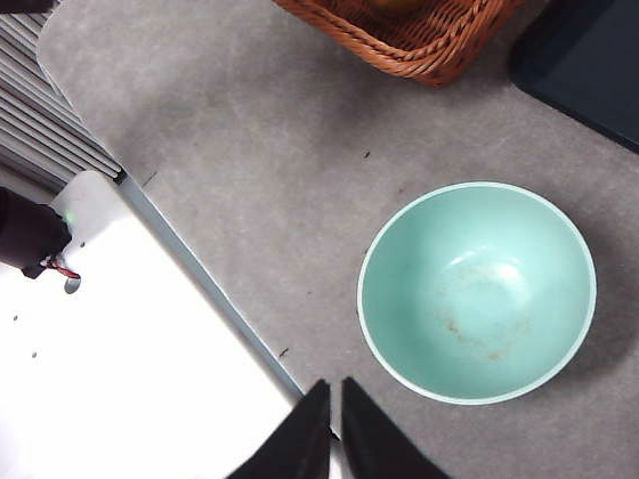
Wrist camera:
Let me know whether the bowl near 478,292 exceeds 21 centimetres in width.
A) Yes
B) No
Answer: B
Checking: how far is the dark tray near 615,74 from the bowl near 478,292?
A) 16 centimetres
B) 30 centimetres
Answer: A
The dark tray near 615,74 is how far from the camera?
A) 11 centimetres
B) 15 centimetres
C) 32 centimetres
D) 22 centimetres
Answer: C
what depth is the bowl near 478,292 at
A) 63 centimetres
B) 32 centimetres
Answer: B
